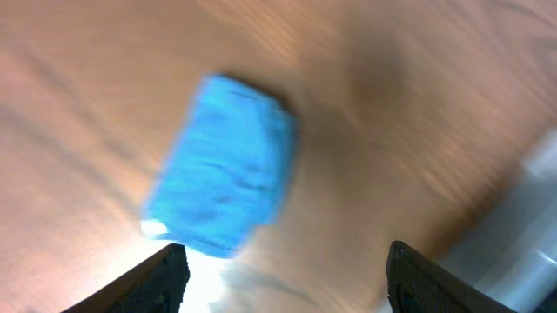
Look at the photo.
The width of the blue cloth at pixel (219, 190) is 0.132 m.
